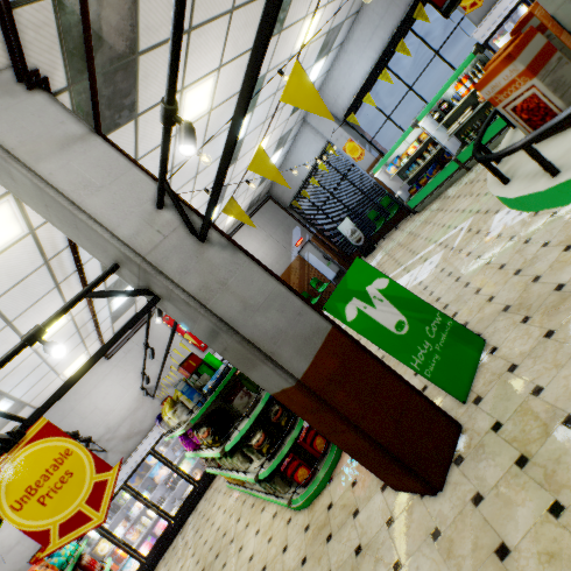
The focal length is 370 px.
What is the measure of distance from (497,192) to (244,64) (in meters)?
6.86

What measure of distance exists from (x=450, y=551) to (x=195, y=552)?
688 centimetres

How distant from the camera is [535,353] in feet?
10.6

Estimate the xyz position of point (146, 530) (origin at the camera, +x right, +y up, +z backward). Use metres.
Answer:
(-3.63, -6.46, -9.85)

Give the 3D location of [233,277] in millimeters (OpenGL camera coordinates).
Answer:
(-428, 58, -3174)

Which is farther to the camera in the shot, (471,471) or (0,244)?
(0,244)

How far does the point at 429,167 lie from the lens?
37.4 feet

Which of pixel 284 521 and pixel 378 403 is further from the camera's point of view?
pixel 284 521

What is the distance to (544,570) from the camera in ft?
6.55

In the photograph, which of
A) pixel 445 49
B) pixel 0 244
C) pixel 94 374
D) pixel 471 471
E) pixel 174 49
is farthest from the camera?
pixel 445 49

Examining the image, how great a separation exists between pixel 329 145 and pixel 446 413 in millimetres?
11394

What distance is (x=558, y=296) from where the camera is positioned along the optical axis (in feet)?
11.4

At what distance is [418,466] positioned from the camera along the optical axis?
307 cm

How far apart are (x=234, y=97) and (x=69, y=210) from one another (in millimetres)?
5191

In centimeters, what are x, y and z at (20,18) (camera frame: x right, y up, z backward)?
(-203, 205, -304)

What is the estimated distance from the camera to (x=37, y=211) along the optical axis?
11.3ft

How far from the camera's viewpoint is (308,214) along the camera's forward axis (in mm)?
16242

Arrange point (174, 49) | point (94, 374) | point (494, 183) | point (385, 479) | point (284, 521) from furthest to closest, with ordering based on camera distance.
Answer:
1. point (94, 374)
2. point (284, 521)
3. point (385, 479)
4. point (174, 49)
5. point (494, 183)

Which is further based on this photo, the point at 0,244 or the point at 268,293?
the point at 0,244

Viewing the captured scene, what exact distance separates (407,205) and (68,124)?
10524 millimetres

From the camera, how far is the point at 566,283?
11.5 ft

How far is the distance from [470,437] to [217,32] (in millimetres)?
5878

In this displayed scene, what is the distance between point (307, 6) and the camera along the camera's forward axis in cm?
712
